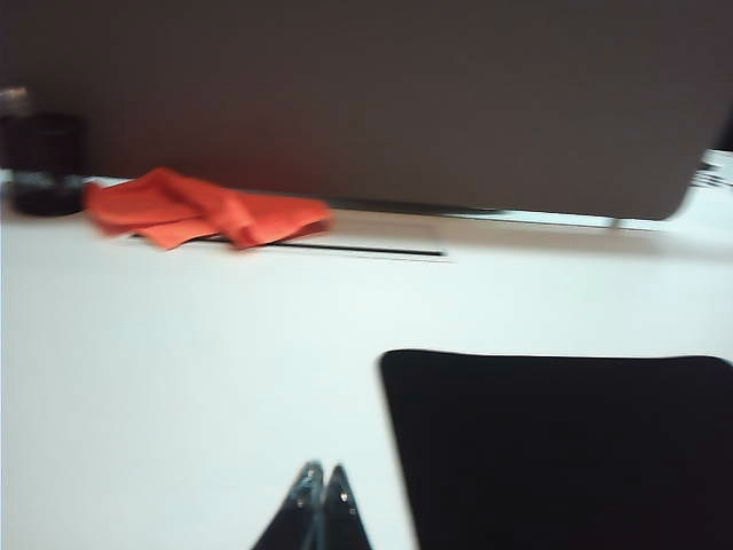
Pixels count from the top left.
farther item, the point at (323, 218) vs the point at (150, 314): the point at (323, 218)
farther target (the point at (253, 279), the point at (529, 227)): the point at (529, 227)
measured depth of the point at (585, 275): 665 millimetres
deeper object, the point at (235, 367) vs the point at (662, 92): the point at (662, 92)
the point at (529, 227)–the point at (150, 314) distance: 554 millimetres
point-to-point distance the point at (253, 279)–the point at (235, 367): 147 millimetres
